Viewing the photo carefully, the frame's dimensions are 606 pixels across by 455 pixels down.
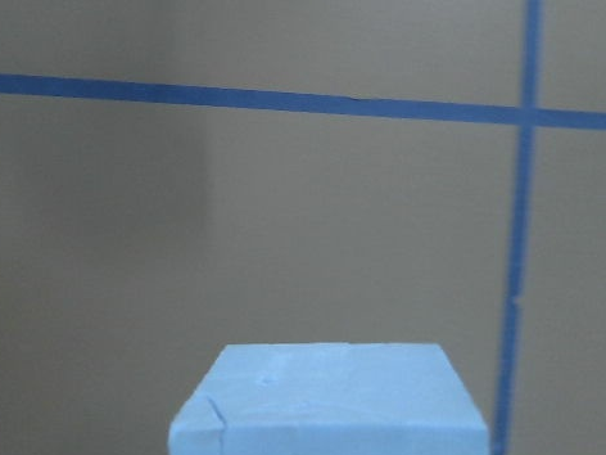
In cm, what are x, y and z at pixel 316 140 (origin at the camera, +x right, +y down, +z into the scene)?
(0.7, -4.7, 31.8)

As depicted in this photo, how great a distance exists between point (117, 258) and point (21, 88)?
0.330 feet

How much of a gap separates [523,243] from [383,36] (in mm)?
137

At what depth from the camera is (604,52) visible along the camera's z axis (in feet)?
1.087

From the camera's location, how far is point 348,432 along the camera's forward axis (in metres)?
0.107

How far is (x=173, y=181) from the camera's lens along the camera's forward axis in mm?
311

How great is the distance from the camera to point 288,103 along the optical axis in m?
0.314

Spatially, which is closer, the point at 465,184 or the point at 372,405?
the point at 372,405

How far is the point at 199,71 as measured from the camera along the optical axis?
309 mm

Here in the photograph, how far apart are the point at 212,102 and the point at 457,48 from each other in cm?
13.6

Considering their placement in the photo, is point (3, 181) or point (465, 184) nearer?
point (3, 181)

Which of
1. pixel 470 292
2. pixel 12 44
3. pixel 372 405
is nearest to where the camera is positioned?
pixel 372 405

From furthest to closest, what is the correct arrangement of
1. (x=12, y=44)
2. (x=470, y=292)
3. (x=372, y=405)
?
(x=470, y=292) → (x=12, y=44) → (x=372, y=405)

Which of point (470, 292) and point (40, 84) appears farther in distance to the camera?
point (470, 292)

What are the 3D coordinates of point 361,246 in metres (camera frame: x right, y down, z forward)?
(0.032, 0.010, 0.324)

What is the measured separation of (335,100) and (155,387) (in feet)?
0.589

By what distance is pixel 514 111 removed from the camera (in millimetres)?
328

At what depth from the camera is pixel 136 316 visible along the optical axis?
12.36 inches

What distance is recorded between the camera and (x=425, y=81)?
32.2 centimetres

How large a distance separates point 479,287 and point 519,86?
0.112m

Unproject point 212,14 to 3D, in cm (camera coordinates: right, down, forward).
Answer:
(-4.8, -11.2, 30.7)

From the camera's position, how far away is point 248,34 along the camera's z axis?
0.310 m

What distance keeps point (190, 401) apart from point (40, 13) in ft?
0.846
